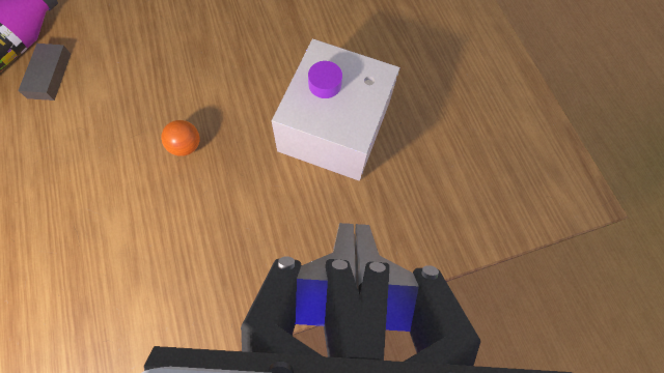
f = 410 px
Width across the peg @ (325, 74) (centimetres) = 3.5
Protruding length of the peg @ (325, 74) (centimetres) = 1.6
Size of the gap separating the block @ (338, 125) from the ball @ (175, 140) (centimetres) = 8.5
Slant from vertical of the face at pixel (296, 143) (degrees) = 0
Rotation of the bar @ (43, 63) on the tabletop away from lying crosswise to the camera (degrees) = 87
